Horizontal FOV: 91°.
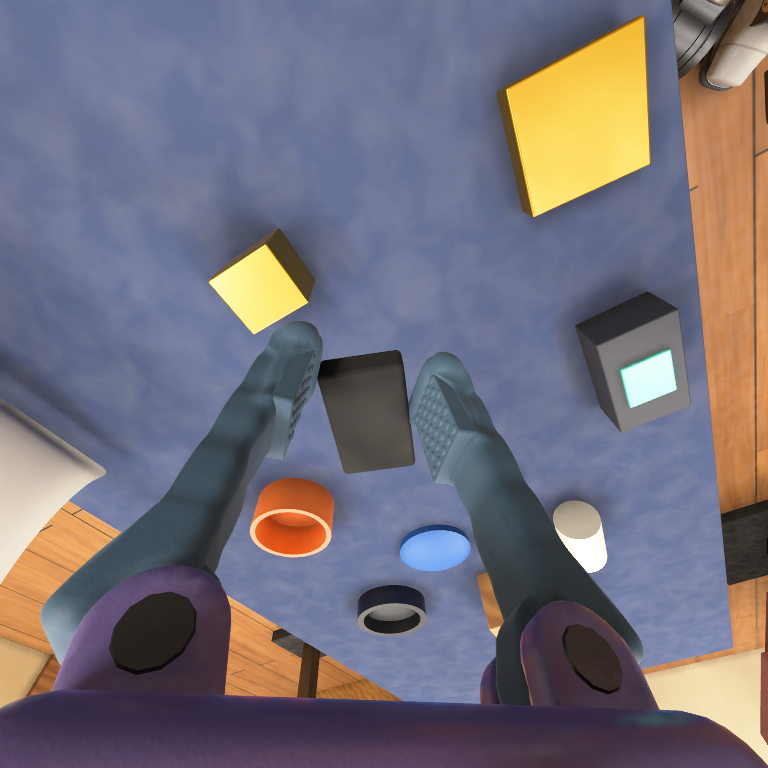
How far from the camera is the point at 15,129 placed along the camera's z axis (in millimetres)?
307

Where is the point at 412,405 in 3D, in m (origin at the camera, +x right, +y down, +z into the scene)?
(0.010, 0.008, 0.137)

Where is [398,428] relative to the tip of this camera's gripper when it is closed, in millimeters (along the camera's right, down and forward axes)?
(11, 20, 6)

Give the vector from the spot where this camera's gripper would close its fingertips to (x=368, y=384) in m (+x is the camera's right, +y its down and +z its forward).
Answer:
(0.001, 0.004, -0.006)

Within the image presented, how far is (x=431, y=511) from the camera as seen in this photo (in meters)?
0.605

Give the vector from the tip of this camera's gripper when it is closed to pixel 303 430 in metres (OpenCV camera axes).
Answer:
(-0.101, 0.065, 0.363)

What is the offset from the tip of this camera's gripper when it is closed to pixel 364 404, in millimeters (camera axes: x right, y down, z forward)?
(-1, 11, -1)

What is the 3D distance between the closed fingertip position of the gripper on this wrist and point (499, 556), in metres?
0.073

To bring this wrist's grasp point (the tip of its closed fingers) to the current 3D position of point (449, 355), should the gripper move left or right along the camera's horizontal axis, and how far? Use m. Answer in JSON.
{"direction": "right", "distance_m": 0.028}

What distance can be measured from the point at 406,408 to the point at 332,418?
0.027 m

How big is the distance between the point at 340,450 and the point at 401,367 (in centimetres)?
4.4

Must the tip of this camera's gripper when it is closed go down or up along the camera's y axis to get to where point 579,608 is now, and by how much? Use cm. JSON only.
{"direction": "down", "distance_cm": 4.3}

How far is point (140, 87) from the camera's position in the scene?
0.295 meters

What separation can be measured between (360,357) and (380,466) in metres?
0.048

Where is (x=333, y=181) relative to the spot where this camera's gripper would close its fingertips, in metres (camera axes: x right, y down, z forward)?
(-0.039, -0.178, 0.201)

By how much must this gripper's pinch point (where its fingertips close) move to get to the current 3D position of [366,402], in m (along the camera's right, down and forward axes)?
(0.000, 0.010, -0.002)

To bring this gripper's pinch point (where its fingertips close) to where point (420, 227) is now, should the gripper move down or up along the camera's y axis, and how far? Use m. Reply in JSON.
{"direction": "up", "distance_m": 0.147}

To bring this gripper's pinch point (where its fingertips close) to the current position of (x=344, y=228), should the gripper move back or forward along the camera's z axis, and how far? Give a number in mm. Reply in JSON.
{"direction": "forward", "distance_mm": 224}

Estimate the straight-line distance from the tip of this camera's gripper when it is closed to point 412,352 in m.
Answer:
0.307

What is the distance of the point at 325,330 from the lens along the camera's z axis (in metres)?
0.419
